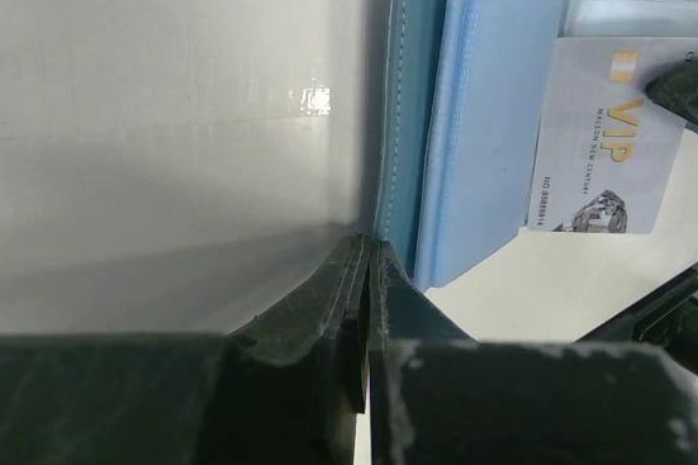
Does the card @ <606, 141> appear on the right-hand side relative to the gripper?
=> yep
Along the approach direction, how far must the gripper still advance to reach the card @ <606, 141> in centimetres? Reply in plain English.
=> 5.1 centimeters more.
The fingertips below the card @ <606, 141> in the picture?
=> Yep.
